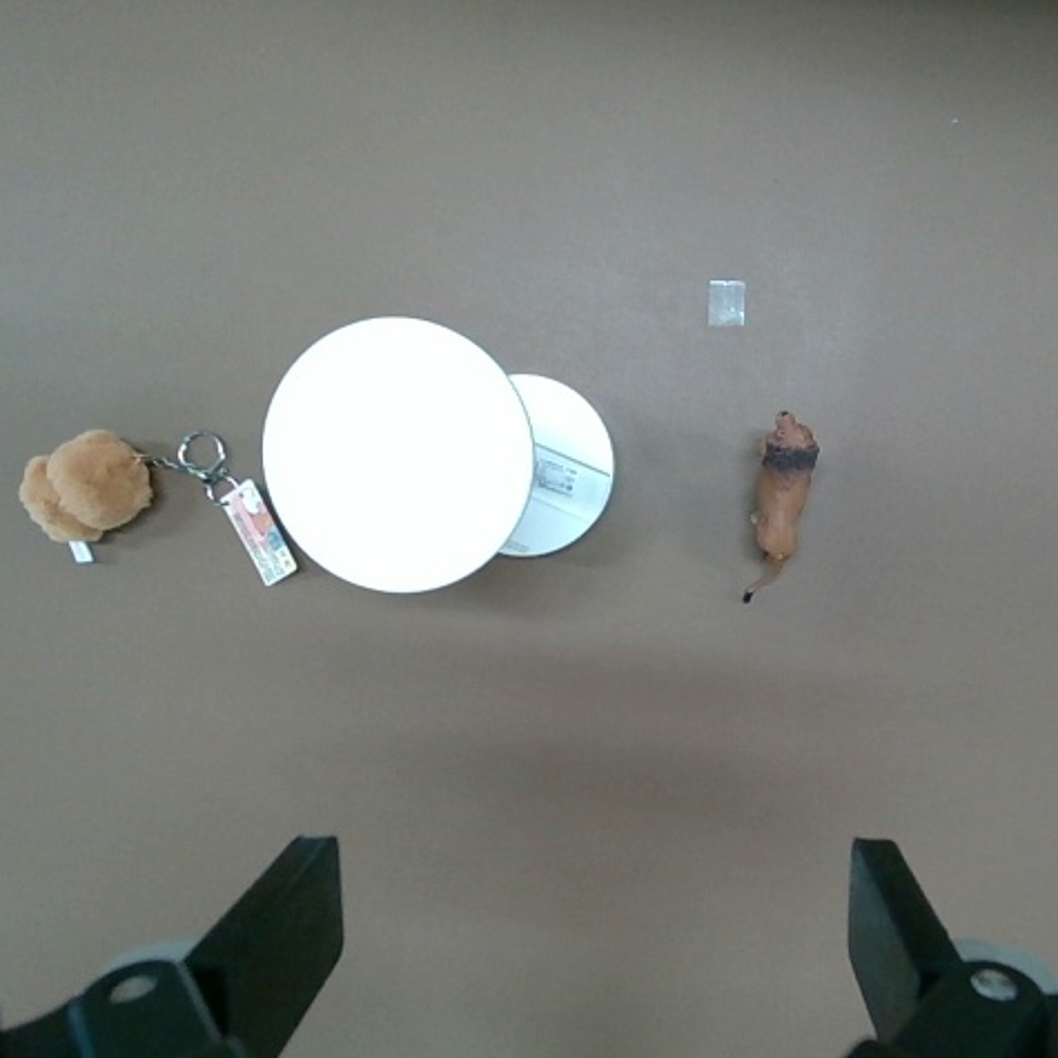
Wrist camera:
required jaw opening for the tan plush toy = 76 mm.
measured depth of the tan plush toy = 548 mm.
